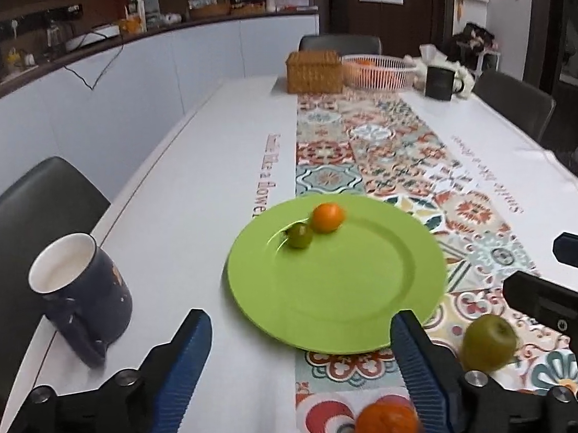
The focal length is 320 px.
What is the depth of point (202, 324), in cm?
11.3
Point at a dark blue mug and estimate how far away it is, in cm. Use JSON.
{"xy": [82, 288], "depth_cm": 21.7}
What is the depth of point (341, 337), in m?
0.250
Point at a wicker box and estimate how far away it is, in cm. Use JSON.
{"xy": [311, 72], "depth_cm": 80.8}
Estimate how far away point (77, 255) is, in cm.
24.6
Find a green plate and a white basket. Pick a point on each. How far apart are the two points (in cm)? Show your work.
Green plate: pixel (331, 296), depth ~ 29.8 cm
White basket: pixel (366, 72), depth ~ 84.5 cm
Gap across the image ~ 55.5 cm
Depth gap = 84.5 - 29.8 = 54.7 cm
Total distance = sqrt(gap across the image**2 + depth gap**2) = sqrt(55.5**2 + 54.7**2) = 77.9 cm
